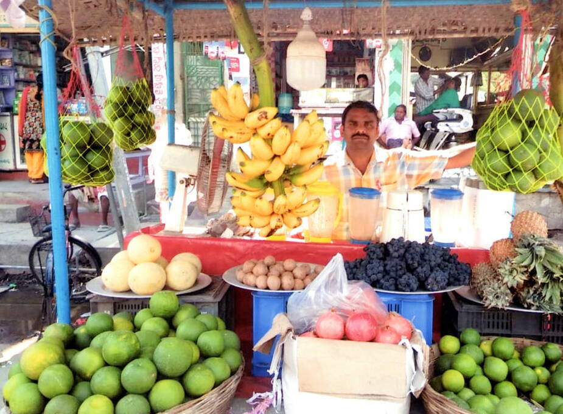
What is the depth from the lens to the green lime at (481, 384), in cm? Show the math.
Edges: (468, 385), (491, 385)
Physical size parallel to the image plane ≈ 8.2 cm
Size in pixels = 491 - 468 = 23 px
Focal length ≈ 500 px
Depth = focal length × physical size / size in pixels = 500 × 8.2 / 23 = 178.3 cm
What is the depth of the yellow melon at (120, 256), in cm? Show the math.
Edges: (110, 260), (129, 258)
Physical size parallel to the image plane ≈ 8.3 cm
Size in pixels = √((129 - 110)² + (260 - 258)²) = 19 px
Depth = focal length × physical size / size in pixels = 500 × 8.3 / 19 = 218.4 cm
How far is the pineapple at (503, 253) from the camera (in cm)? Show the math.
Edges: (497, 240), (497, 267)
Physical size parallel to the image plane ≈ 11.5 cm
Size in pixels = 267 - 240 = 27 px
Depth = focal length × physical size / size in pixels = 500 × 11.5 / 27 = 213.0 cm
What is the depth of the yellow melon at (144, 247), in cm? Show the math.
Edges: (126, 249), (162, 249)
Physical size parallel to the image plane ≈ 16.2 cm
Size in pixels = 162 - 126 = 36 px
Depth = focal length × physical size / size in pixels = 500 × 16.2 / 36 = 225.0 cm
